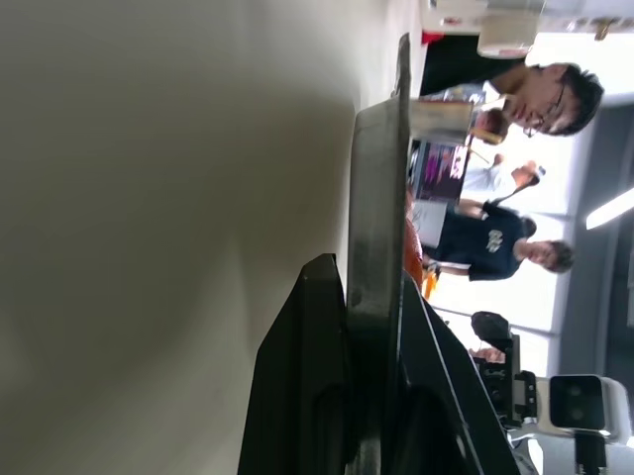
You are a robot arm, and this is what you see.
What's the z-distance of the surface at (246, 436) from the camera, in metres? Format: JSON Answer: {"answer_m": 0.060}
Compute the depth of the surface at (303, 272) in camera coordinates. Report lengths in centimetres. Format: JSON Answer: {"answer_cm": 8.2}
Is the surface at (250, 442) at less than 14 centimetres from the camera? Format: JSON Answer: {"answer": true}
